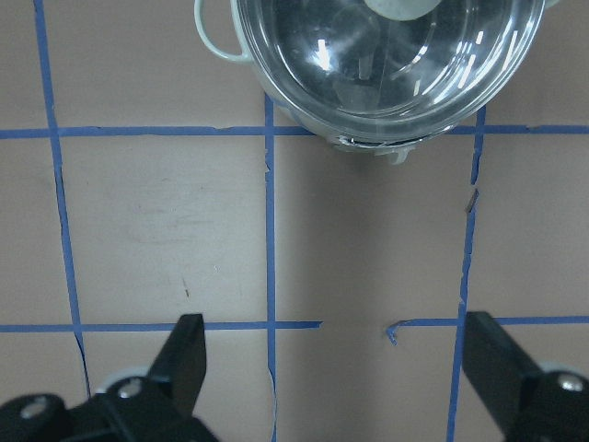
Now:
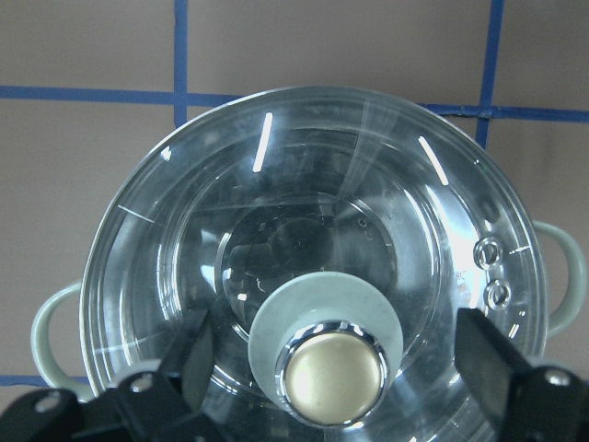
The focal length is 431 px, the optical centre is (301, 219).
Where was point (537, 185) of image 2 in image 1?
out of view
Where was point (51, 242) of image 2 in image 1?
[168, 13]
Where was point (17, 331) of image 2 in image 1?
[144, 87]
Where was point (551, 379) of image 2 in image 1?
on the gripper
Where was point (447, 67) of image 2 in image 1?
out of view
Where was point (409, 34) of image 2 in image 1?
out of view
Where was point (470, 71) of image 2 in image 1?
out of view
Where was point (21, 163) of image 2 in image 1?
out of view
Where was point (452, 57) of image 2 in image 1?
out of view
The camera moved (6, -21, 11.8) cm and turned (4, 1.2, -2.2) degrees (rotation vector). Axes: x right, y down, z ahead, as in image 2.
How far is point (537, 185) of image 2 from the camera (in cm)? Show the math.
Same point in image 1: out of view, so can't triangulate
Estimated depth ≈ 35.6 cm
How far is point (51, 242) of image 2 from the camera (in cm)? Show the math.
Same point in image 1: (168, 13)
Lens distortion: small
Without the rotation = (168, 13) rotated by (-4, -1.2, 2.2) degrees = (170, 43)
Disparity in y = 43 − 242 = -199 px
Pixels from centre = 43 − 219 = -176 px
Depth = (focal length × move down − pixels from centre × move ahead) / disparity = (431 × (-21) − (-176) × 11.8) / (-199) = (-9051 − (-2076.8)) / (-199) = -6974.2 / (-199) = 35.0 cm
